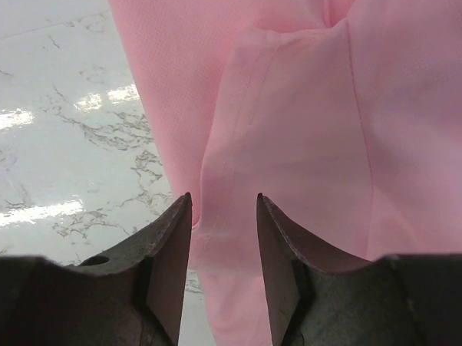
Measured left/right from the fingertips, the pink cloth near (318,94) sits 2 inches right.
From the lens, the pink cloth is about 6 inches away.
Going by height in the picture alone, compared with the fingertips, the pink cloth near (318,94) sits higher.
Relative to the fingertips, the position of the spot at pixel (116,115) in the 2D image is higher.
